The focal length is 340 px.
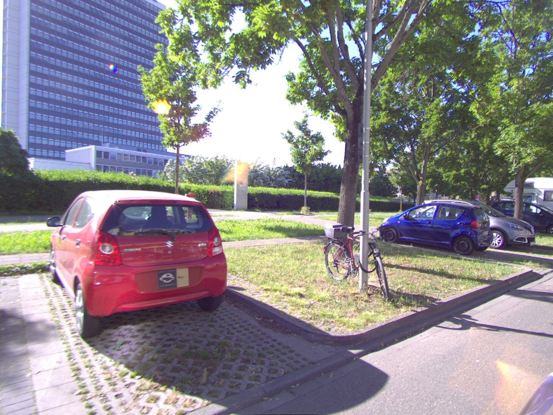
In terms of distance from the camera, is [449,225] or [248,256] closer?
[248,256]

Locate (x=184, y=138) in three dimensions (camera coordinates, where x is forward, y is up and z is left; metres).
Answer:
(14.34, 2.77, 3.84)

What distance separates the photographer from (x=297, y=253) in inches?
329

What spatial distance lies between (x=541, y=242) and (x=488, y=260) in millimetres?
5743

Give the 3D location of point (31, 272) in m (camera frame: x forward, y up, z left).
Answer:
(5.76, -1.03, 4.02)

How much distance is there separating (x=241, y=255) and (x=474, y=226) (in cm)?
686

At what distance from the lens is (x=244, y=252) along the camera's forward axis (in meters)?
7.86

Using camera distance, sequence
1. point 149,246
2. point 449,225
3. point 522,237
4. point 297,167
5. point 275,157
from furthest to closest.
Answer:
point 275,157, point 297,167, point 522,237, point 449,225, point 149,246

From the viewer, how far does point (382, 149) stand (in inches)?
1034

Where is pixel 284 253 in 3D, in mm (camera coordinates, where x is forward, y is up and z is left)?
(8293, -1067, -190)

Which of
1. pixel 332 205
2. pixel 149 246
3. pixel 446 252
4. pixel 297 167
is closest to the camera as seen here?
pixel 149 246

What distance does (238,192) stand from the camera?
23.4 m

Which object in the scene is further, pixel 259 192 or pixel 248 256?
pixel 259 192

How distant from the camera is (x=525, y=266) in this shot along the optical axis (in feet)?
25.7

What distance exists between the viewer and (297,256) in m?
7.98

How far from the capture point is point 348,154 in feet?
101

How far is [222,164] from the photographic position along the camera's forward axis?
44.3m

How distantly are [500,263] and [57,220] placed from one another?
9.06m

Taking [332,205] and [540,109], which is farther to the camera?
[332,205]

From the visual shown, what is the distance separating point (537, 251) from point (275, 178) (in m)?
45.8

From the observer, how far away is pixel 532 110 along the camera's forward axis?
12487 millimetres

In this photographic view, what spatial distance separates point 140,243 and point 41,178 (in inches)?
554

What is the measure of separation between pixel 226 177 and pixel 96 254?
41282 mm
